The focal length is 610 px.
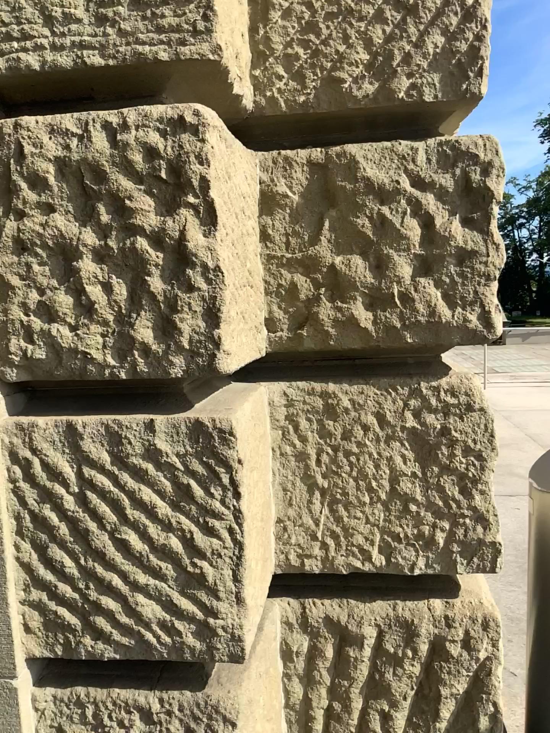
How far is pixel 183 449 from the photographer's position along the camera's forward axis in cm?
104

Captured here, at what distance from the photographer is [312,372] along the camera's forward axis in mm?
1408

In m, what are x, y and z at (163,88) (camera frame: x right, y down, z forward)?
(-0.19, -0.47, 1.06)

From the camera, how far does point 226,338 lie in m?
1.04

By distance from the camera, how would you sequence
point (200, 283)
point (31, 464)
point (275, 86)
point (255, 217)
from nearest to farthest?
point (200, 283)
point (31, 464)
point (255, 217)
point (275, 86)

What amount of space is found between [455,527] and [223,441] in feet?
2.08

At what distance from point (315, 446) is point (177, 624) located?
49 centimetres

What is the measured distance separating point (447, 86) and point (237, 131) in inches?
17.4

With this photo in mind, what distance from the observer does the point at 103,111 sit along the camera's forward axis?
101 centimetres

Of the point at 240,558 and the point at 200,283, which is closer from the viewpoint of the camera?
the point at 200,283

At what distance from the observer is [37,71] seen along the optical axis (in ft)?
3.36

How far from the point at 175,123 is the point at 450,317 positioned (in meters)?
0.69

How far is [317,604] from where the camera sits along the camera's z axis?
1408 millimetres

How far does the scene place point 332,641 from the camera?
1412mm

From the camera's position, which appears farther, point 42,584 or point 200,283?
point 42,584

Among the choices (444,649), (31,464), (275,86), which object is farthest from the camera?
(444,649)

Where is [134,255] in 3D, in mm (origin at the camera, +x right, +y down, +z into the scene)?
(-230, -171, 1013)

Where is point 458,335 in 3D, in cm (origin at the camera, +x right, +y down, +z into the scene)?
(40, -5, 132)

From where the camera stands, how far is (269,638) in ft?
4.60

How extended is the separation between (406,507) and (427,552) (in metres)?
0.11

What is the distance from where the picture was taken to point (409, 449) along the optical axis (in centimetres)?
136

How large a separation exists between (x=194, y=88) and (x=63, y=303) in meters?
0.44
